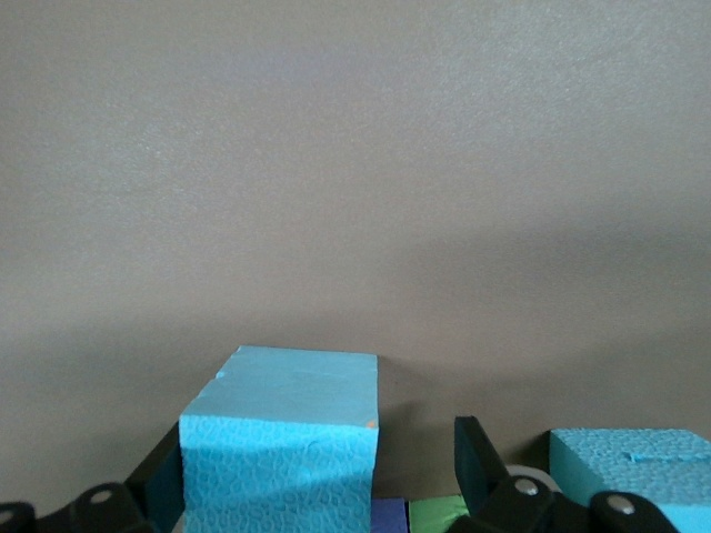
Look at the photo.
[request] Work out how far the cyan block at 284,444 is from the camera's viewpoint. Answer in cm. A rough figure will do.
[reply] 12 cm
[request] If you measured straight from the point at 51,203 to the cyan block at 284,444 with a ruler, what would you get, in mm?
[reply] 143 mm
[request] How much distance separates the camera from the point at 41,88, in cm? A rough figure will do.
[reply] 17 cm
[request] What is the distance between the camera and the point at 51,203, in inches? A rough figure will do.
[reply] 7 in
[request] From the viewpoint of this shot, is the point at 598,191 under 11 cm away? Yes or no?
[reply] no
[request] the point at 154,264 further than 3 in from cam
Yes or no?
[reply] yes
